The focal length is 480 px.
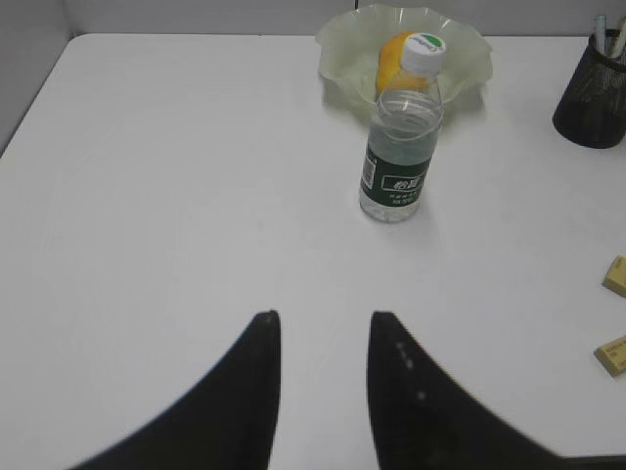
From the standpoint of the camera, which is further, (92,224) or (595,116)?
(595,116)

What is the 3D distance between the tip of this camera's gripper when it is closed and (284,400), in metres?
0.24

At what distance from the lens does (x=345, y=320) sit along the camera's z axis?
1.264ft

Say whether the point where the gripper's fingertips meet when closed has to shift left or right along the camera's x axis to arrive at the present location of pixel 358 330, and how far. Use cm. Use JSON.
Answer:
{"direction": "right", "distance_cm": 3.3}

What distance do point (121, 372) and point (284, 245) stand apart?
16.5 centimetres

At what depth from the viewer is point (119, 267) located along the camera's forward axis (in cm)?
41.3

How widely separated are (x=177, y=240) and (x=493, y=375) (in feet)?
0.93

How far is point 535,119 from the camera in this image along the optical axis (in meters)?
0.57

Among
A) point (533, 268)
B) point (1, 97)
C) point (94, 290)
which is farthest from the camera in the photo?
point (1, 97)

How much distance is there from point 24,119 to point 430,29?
50.3cm

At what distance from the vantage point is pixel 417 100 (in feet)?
1.21

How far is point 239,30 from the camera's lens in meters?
0.68

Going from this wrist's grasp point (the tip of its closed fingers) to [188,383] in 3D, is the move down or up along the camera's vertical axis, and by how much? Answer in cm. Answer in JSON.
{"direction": "down", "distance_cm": 8.4}

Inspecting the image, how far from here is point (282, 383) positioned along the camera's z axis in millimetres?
350

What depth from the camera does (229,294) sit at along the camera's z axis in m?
0.40

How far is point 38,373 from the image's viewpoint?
35.0cm

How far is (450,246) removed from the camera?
439mm

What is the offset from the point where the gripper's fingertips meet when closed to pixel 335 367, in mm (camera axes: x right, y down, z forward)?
(14, 76, 239)

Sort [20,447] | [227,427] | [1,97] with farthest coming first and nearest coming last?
[1,97]
[20,447]
[227,427]

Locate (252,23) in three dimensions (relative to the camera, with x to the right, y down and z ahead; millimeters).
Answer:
(-84, -270, 677)

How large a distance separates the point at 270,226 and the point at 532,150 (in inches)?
12.08

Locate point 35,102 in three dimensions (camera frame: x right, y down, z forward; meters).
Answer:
(-0.323, -0.133, 0.565)

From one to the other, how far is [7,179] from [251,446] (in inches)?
19.71

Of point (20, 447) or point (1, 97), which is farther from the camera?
point (1, 97)

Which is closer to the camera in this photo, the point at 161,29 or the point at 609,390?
the point at 609,390

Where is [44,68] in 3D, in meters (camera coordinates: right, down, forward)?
(-0.328, -0.182, 0.594)

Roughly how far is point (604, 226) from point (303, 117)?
13.02 inches
